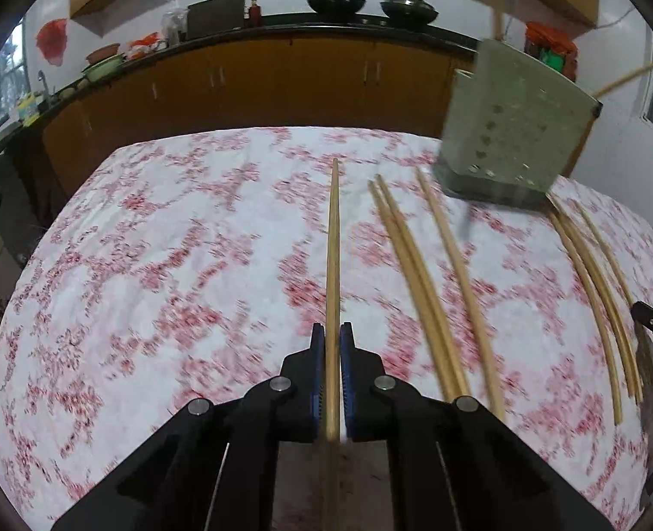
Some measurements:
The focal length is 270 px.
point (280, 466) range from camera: 3.6in.
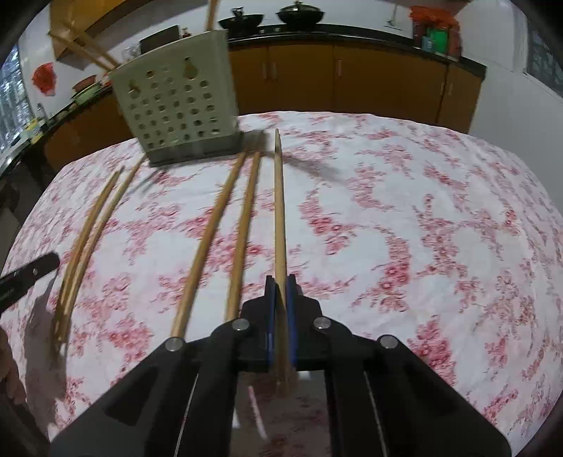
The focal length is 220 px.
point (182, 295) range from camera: 5.1in.
